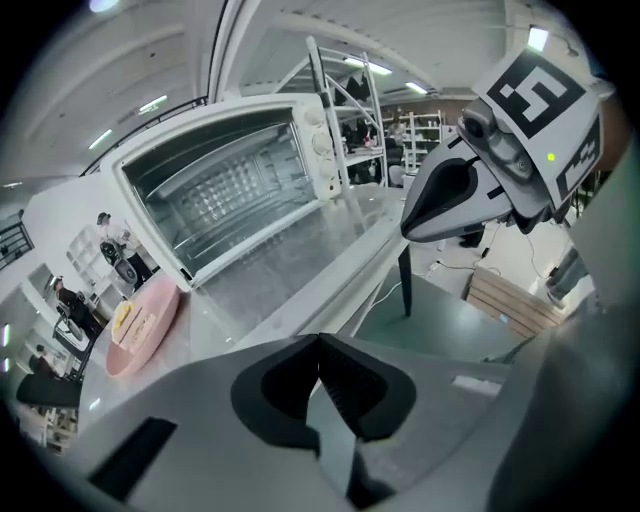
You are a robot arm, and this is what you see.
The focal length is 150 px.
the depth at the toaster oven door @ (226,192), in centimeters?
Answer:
39.5 cm
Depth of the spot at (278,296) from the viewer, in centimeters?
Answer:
19.1 cm
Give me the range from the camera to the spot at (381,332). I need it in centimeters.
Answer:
82.0 cm
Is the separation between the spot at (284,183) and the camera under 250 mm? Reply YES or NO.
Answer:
NO
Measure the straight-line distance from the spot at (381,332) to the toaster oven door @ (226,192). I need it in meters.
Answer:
1.018 m
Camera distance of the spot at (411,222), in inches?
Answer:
5.5 in
